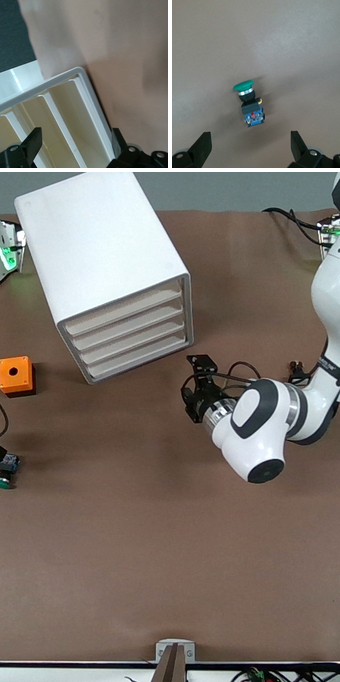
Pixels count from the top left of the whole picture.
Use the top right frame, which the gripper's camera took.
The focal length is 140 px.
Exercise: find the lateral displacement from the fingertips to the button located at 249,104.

Left 0.6 centimeters.

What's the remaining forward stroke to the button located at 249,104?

Around 7.9 centimeters.

